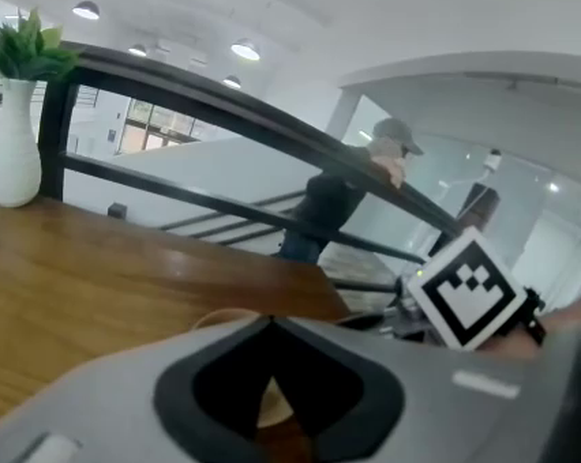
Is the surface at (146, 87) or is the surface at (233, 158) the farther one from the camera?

the surface at (233, 158)

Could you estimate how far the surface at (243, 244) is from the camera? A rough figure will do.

about 7 ft

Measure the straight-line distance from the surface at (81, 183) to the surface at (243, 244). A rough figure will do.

about 6 ft

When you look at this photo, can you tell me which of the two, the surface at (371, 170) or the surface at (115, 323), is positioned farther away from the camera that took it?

the surface at (371, 170)

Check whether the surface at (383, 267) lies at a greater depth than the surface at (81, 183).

yes

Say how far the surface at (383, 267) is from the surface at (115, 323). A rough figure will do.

about 12 ft

